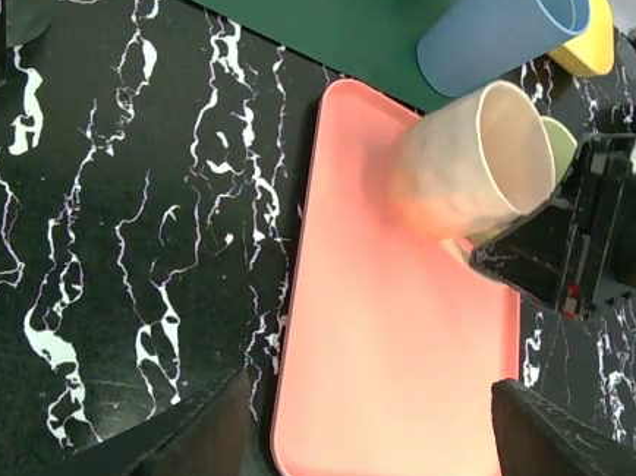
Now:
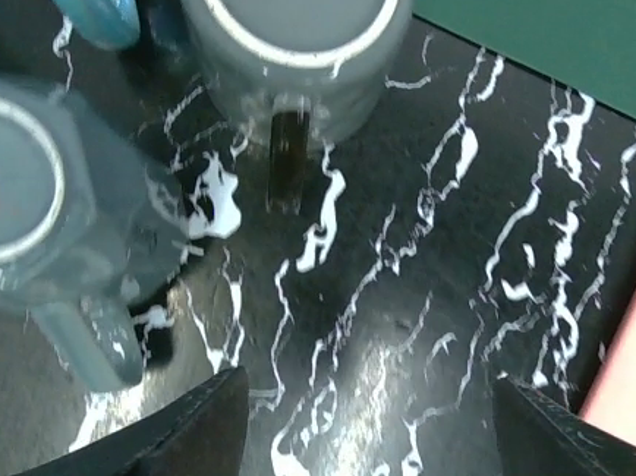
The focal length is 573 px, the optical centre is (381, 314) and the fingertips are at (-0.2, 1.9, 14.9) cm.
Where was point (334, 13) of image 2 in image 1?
out of view
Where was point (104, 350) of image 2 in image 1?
out of view
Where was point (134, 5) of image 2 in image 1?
out of view
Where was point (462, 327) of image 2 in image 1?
[183, 198]
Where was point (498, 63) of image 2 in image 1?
out of view
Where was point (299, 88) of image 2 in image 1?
out of view
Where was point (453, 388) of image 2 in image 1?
[189, 250]
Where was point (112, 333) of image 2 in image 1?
out of view
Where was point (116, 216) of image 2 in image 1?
out of view
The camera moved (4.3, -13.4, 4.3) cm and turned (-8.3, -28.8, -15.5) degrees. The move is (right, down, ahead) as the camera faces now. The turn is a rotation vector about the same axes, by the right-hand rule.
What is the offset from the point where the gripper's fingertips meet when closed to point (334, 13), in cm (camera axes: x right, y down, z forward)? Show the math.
Same point in image 1: out of view, so can't triangulate
Estimated depth ~ 19.6 cm
Right of the camera = (x - centre x) * depth / focal length = (334 - 381) * 19.6 / 573 = -1.6 cm
Down from the camera = (y - centre y) * depth / focal length = (13 - 314) * 19.6 / 573 = -10.3 cm
Offset = (right, down, depth) - fingertips = (-1.6, -10.3, 19.6) - (-0.2, 1.9, 14.9) = (-1.4, -12.2, 4.7) cm
Would closing now pinch that exact spot? no
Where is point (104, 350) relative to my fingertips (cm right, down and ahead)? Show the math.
Same point in image 1: out of view, so can't triangulate
Estimated depth ~ 21.4 cm
Right of the camera = (x - centre x) * depth / focal length = (104 - 381) * 21.4 / 573 = -10.3 cm
Down from the camera = (y - centre y) * depth / focal length = (350 - 314) * 21.4 / 573 = 1.3 cm
Offset = (right, down, depth) - fingertips = (-10.3, 1.3, 21.4) - (-0.2, 1.9, 14.9) = (-10.1, -0.6, 6.5) cm
Would closing now pinch that exact spot? no
